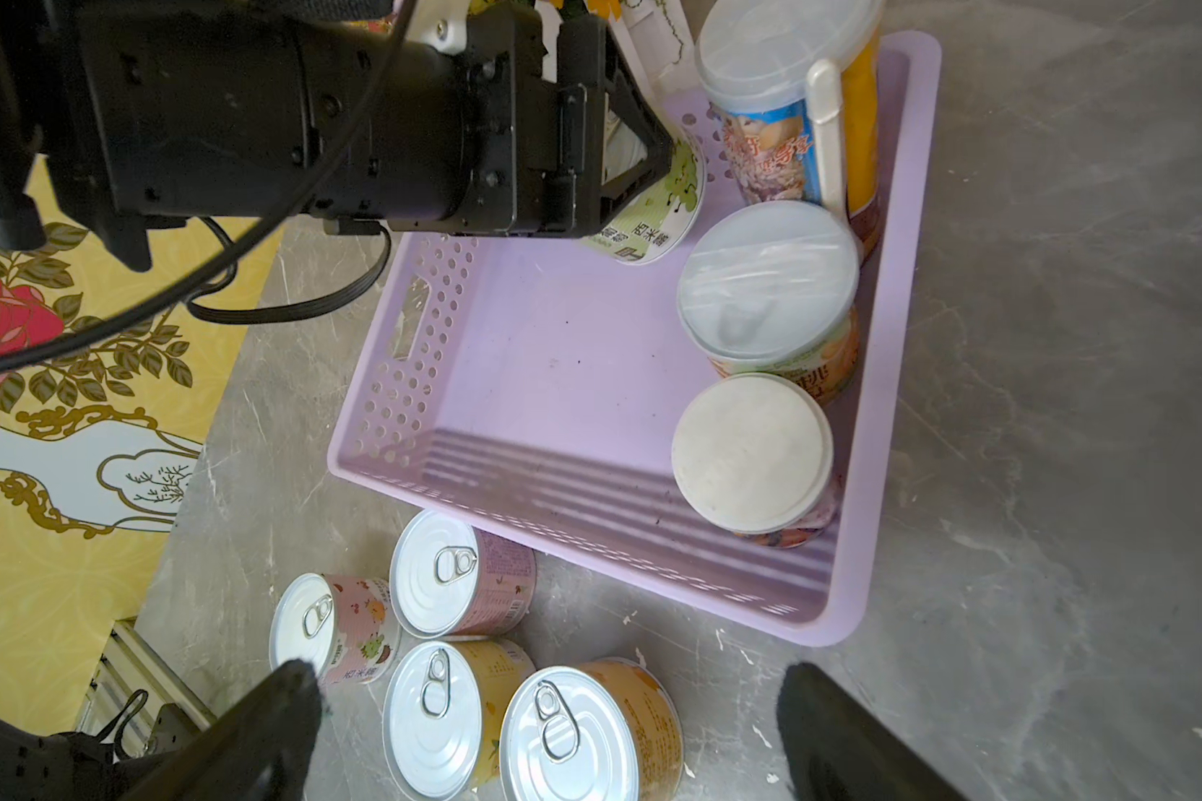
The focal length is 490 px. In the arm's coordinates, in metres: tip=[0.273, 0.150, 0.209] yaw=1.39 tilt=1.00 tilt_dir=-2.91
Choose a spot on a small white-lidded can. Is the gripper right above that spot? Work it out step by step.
Small white-lidded can: at (464, 577)
Spot straight below the gripper: (750, 660)
Error right in the picture ≈ -0.145 m
Error up in the picture ≈ 0.039 m
Picture right, in the arm's axes = (cos(yaw), sin(yaw)) = (cos(1.39), sin(1.39)) = (0.180, 0.984)
Picture up, in the arm's axes = (-sin(yaw), cos(yaw)) = (-0.984, 0.180)
Move = error right * picture right + error up * picture up = -0.145 * (0.180, 0.984) + 0.039 * (-0.984, 0.180) = (-0.064, -0.136) m
Goal = tip + move = (0.273, 0.150) + (-0.064, -0.136) = (0.209, 0.014) m
Distance to move = sqrt((-0.064)^2 + (-0.136)^2) = 0.150 m
Lined up (within 0.02 m)? 0.150 >= 0.02, so no
